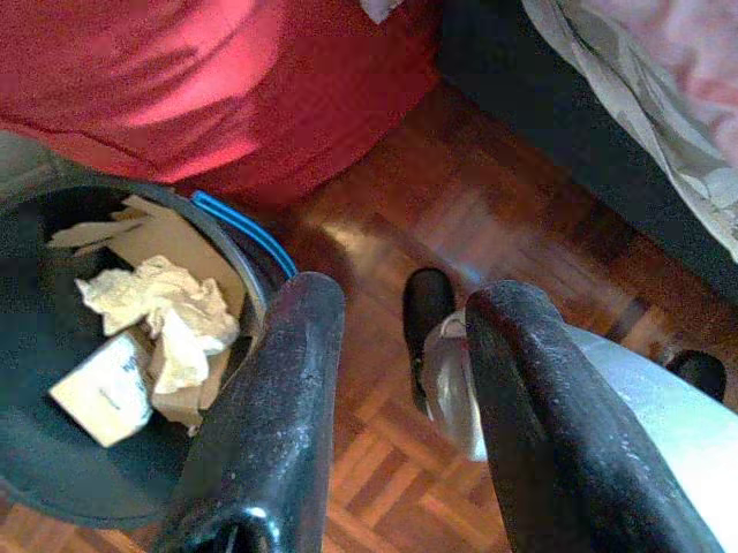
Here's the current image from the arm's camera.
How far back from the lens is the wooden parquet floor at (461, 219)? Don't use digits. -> sixty-two centimetres
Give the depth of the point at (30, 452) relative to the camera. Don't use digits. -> forty-two centimetres
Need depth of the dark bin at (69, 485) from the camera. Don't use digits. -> forty-two centimetres
